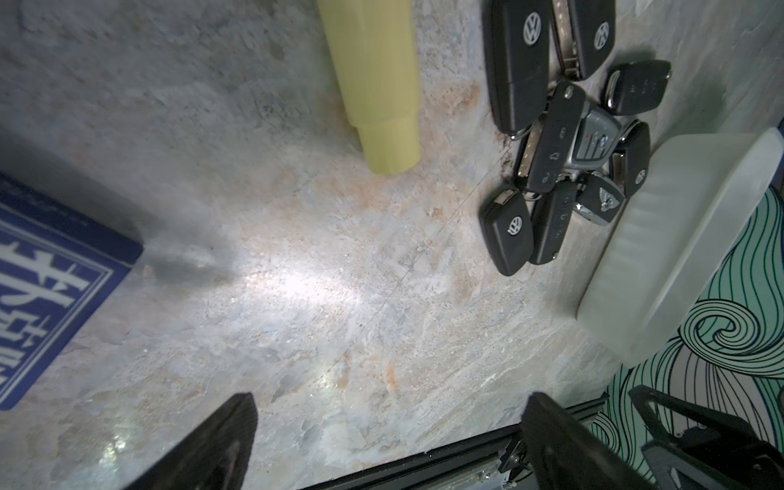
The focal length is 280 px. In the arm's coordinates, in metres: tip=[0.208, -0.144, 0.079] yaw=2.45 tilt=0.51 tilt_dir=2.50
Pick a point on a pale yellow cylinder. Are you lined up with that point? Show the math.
Pale yellow cylinder: pixel (382, 84)
Going straight down, the gripper lands at: (323, 295)
Gap right in the image ≈ 0.022 m
Gap up in the image ≈ 0.094 m
Image right, in the arm's axes = (cos(yaw), sin(yaw)) = (cos(2.45), sin(2.45)) = (-0.770, 0.638)
Image up, in the arm's axes = (-sin(yaw), cos(yaw)) = (-0.638, -0.770)
Move = gap right × image right + gap up × image up = 0.022 × (-0.770, 0.638) + 0.094 × (-0.638, -0.770) = (-0.077, -0.058) m
Goal = tip + move = (0.208, -0.144) + (-0.077, -0.058) = (0.131, -0.202) m
Distance to move = √((-0.077)² + (-0.058)²) = 0.096 m
Lined up (within 0.02 m)? 0.096 ≥ 0.02, so no
